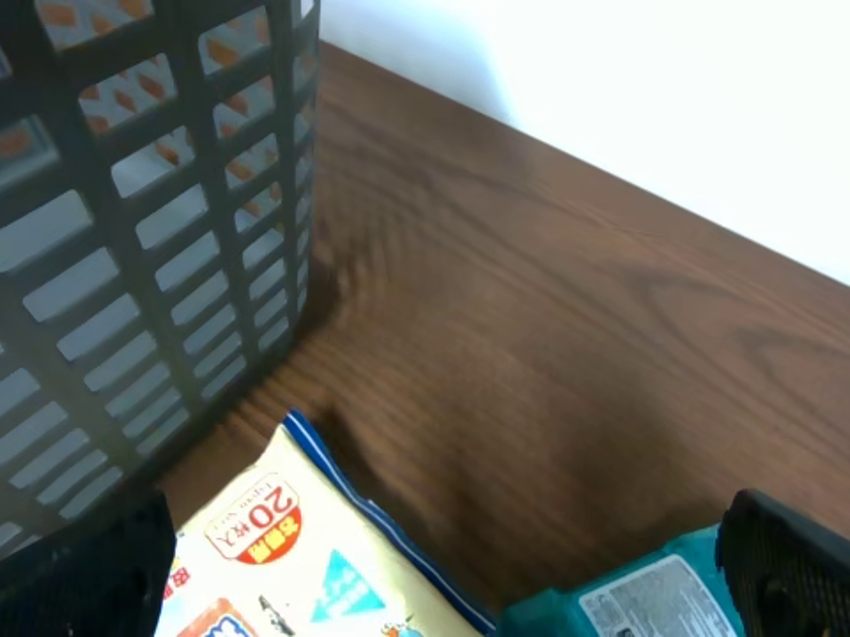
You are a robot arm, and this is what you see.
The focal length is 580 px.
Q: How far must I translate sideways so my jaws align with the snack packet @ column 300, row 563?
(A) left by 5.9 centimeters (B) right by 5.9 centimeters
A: (A) left by 5.9 centimeters
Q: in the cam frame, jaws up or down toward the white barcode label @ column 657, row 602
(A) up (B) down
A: (B) down
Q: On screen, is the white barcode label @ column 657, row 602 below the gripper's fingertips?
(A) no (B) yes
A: (B) yes
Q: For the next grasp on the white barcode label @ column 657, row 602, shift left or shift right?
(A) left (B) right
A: (B) right
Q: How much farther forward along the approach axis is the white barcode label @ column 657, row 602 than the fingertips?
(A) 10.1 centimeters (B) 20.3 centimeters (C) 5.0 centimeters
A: (A) 10.1 centimeters
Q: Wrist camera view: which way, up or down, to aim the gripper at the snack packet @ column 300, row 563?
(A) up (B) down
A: (B) down
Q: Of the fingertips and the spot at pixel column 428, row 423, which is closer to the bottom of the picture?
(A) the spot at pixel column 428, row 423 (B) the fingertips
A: (B) the fingertips
